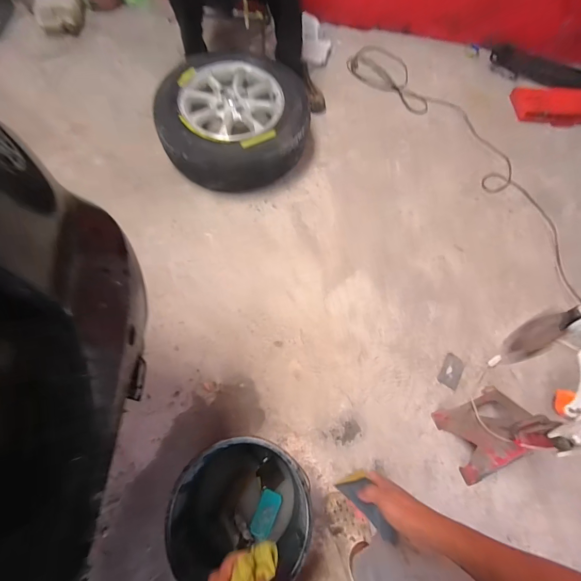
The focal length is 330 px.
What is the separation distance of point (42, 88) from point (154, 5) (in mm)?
766

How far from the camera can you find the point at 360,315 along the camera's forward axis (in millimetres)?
1230

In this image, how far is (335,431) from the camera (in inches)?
41.94

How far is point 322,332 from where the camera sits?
1197 mm

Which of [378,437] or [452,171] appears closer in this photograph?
[378,437]

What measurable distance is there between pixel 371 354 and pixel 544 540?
2.333 feet

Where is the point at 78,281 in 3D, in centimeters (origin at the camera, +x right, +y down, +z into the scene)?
(-27.0, -1.1, 42.1)

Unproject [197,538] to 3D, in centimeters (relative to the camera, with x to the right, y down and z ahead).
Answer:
(-23.9, 63.7, 84.8)

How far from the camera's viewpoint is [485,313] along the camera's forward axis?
4.111 feet

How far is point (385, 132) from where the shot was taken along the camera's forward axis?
5.156 ft

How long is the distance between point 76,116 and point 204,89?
65.0cm

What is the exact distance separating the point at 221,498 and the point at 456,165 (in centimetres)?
156.5

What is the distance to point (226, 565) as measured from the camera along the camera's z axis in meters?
0.486

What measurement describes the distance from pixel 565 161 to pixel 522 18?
2.370ft

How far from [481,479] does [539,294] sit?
29.80 inches

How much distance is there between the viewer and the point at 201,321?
1.164 meters

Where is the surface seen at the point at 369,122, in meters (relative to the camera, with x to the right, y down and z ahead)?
(0.380, -0.813, 1.597)

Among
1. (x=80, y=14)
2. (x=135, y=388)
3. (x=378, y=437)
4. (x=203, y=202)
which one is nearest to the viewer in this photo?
(x=135, y=388)

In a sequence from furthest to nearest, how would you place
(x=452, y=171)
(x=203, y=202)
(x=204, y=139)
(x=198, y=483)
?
(x=452, y=171) > (x=203, y=202) > (x=204, y=139) > (x=198, y=483)

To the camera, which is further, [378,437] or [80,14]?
[80,14]

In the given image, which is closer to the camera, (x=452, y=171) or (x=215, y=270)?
(x=215, y=270)

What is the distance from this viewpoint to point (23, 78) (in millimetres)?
1506

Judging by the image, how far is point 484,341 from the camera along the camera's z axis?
1199 millimetres
